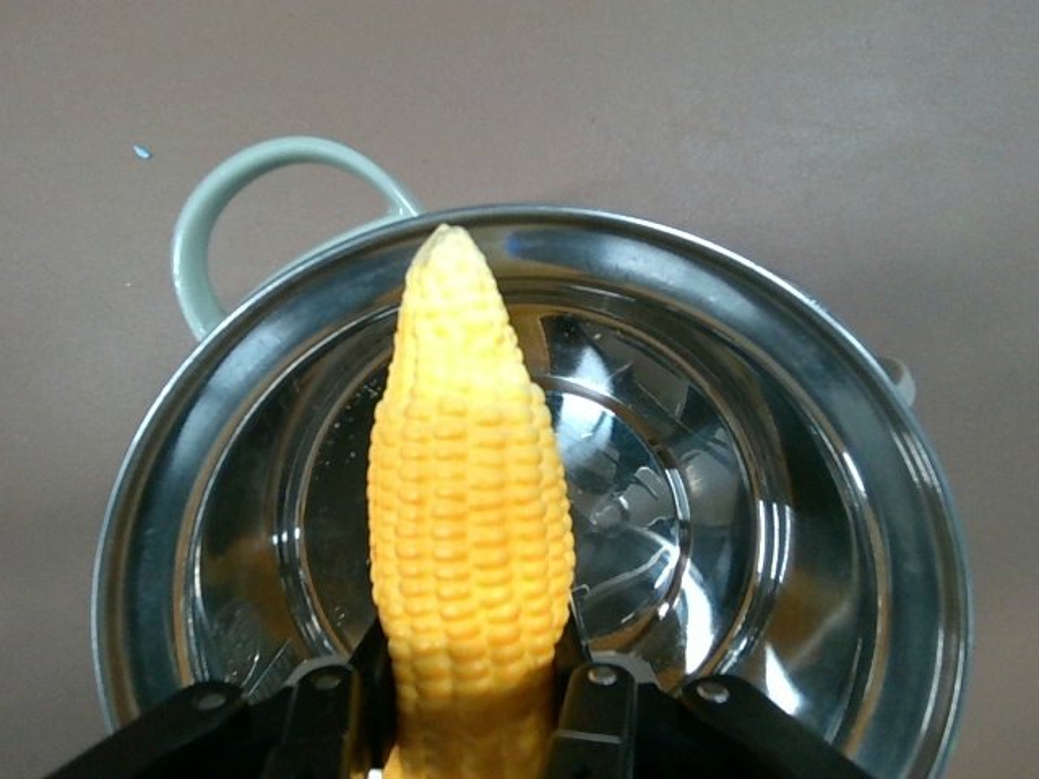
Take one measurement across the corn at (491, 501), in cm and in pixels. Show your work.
Physical size ≈ 4.0 cm
Edges: (369, 507), (566, 498)
Apparent size = √((566 - 369)² + (507 - 498)²) = 197 px
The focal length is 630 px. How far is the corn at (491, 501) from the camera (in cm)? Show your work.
Depth = focal length · physical size / apparent size = 630 · 4.0 / 197 = 12.8 cm
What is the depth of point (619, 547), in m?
0.243
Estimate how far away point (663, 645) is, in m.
0.230
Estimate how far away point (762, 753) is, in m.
0.093
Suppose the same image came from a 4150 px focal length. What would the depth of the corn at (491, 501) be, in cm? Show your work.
Depth = focal length · physical size / apparent size = 4150 · 4.0 / 197 = 84.3 cm
